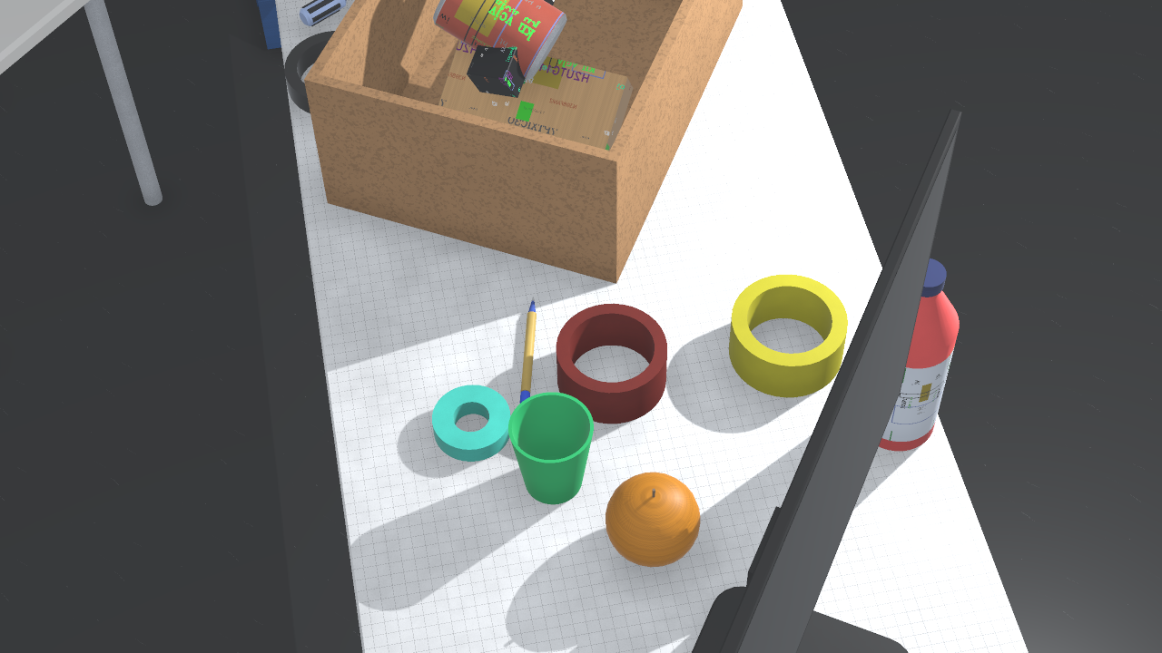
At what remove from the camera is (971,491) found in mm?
2469

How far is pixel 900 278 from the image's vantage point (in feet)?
3.870

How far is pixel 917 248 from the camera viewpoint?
1.224 metres

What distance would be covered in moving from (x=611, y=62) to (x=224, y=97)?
1221 millimetres

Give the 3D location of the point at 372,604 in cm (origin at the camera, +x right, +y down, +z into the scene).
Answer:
(-17.3, 23.1, 150.8)

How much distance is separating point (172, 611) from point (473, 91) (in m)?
0.945

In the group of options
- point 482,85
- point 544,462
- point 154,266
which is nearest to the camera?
point 544,462

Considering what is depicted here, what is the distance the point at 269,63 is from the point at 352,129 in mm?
1371

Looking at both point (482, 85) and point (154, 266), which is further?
point (154, 266)

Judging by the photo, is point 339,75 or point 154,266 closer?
point 339,75

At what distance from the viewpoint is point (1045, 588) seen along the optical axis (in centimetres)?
237.7

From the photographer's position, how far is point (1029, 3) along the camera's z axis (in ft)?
9.996

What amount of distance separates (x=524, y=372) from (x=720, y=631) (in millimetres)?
310

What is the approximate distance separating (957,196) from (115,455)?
1.309 m

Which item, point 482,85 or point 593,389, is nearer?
point 593,389

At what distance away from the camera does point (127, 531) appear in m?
2.449

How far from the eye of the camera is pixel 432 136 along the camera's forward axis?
163.8cm

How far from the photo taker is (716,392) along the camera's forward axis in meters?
1.634

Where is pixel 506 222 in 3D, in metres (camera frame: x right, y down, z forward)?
(-0.070, -0.097, 1.698)

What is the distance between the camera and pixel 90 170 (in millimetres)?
2847

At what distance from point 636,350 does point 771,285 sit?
0.136 metres

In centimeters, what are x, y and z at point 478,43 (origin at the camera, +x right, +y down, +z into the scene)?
(-9.7, -26.9, 172.3)

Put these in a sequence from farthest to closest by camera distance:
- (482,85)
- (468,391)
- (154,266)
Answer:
(154,266)
(482,85)
(468,391)
